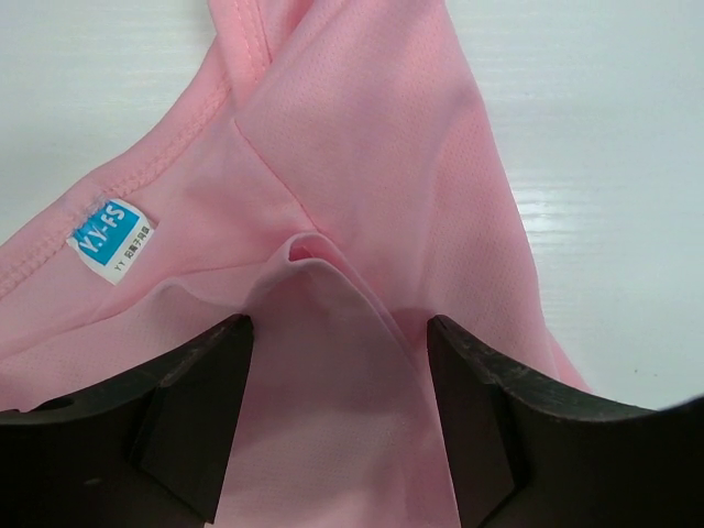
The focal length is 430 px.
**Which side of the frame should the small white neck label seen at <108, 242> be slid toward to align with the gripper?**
right

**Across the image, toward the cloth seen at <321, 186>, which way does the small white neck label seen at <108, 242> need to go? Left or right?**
right

